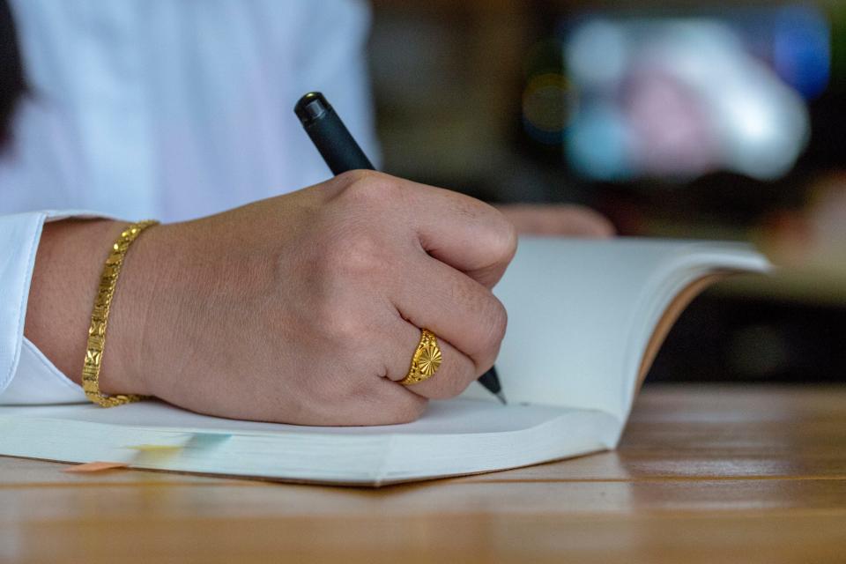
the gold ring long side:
1.9 cm
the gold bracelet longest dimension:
6.4 cm
